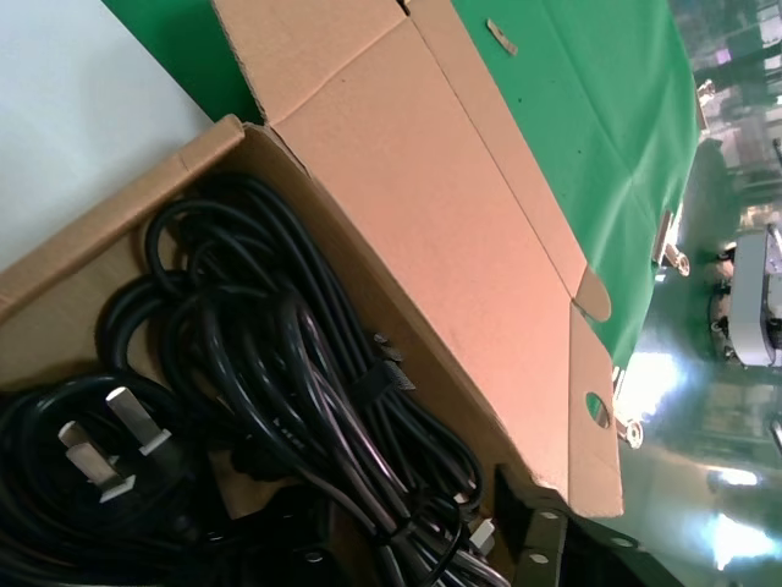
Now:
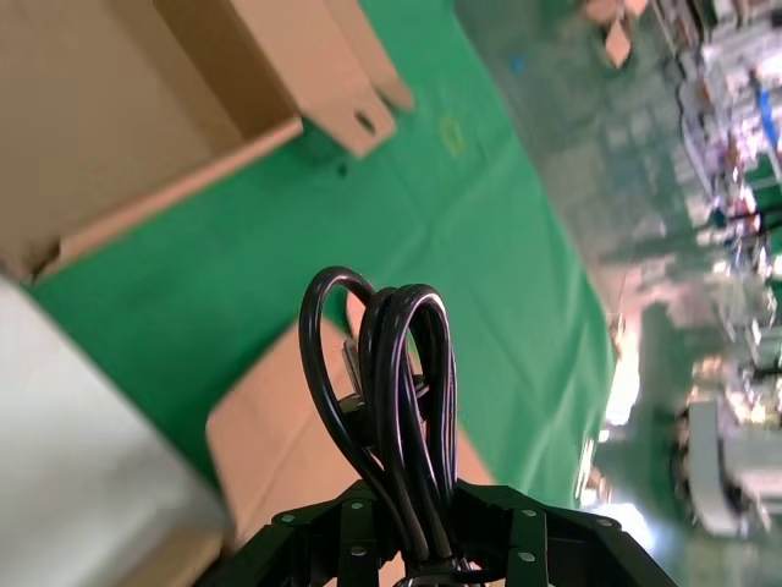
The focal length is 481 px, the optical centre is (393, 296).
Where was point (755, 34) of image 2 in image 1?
out of view
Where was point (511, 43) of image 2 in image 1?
out of view
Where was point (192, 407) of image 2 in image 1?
[190, 24]
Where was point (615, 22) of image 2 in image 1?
out of view
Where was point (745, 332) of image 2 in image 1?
out of view
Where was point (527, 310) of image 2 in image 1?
[607, 37]
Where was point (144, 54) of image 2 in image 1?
out of view
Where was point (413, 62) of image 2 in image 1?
out of view
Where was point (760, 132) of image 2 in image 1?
out of view
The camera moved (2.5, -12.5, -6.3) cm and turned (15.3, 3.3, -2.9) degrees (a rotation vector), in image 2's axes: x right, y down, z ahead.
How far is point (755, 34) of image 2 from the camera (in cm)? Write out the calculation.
Match in image 1: out of view, so can't triangulate
Estimated depth ~ 515.3 cm
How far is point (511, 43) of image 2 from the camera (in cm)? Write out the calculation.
Match in image 1: out of view, so can't triangulate
Estimated depth ~ 269.6 cm
